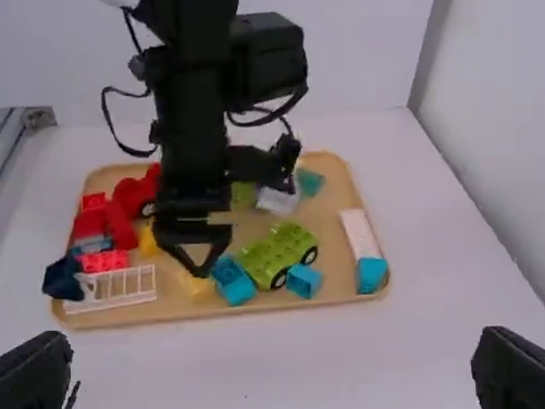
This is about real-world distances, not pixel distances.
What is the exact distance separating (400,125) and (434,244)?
276mm

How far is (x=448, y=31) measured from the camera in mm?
677

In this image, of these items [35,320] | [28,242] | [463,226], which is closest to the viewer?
[35,320]

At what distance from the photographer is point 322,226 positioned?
0.560 m

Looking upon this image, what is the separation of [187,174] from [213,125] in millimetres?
49

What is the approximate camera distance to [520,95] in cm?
53.1

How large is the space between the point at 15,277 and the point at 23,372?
0.486 metres

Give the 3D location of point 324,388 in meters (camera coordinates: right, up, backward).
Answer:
(0.050, -0.176, -0.409)

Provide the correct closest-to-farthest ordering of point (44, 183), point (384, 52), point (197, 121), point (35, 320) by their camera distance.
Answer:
point (197, 121), point (35, 320), point (44, 183), point (384, 52)

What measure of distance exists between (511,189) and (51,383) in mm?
598

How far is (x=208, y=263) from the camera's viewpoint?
40.6 centimetres

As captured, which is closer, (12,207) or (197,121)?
(197,121)

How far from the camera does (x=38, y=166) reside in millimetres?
637

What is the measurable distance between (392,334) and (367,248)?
10.7 centimetres

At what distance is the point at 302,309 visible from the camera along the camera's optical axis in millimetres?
472

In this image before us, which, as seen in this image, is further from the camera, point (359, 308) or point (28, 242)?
point (28, 242)

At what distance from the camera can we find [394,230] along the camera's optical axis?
56.3 cm

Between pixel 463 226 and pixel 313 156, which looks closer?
pixel 463 226

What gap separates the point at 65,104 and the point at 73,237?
28.5 centimetres

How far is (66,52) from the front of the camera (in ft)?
2.100

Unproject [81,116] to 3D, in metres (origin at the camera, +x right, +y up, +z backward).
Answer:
(-0.323, 0.148, -0.715)

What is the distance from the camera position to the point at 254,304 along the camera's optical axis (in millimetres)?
471

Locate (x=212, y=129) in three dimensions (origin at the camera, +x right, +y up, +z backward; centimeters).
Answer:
(-4.9, 6.1, -34.9)
